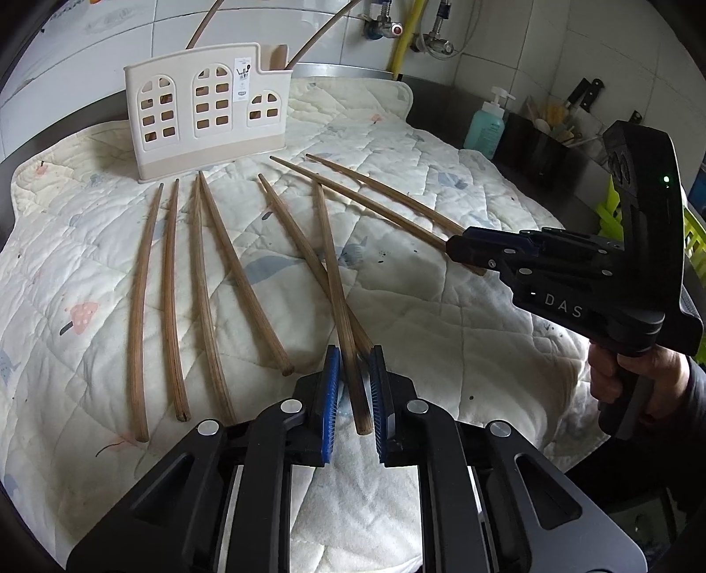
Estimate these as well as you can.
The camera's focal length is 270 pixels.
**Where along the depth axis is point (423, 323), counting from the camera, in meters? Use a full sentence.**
Point (423, 323) lies at roughly 0.155 m from the camera.

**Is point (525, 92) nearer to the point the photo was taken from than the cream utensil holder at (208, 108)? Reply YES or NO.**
NO

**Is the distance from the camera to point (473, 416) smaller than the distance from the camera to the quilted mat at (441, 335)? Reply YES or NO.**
YES

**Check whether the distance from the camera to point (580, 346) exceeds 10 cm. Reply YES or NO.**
YES

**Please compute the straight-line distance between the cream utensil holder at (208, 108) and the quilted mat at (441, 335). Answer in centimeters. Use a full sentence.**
From the cream utensil holder at (208, 108) to the quilted mat at (441, 335) it is 30.4 cm.

